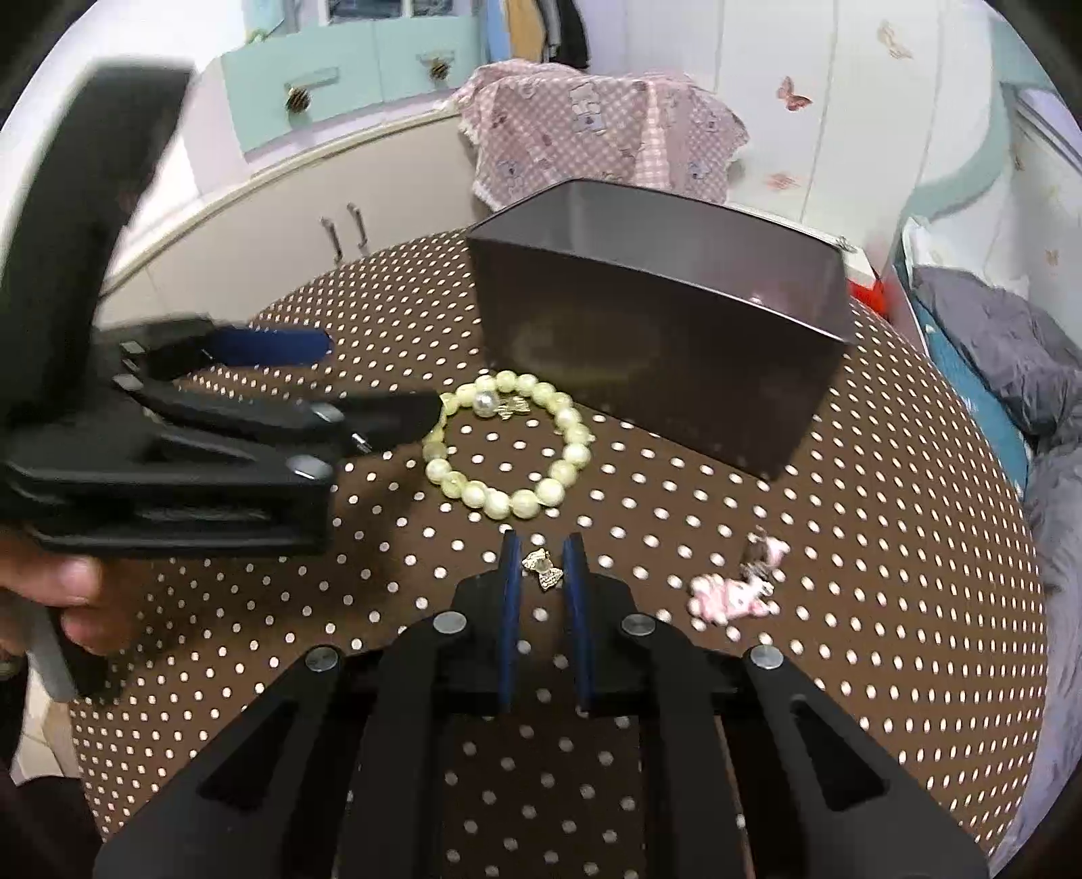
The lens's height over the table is 12.5 cm.
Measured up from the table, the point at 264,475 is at 7.1 cm.
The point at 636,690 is 4.5 cm above the table.
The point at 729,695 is 4.5 cm above the table.
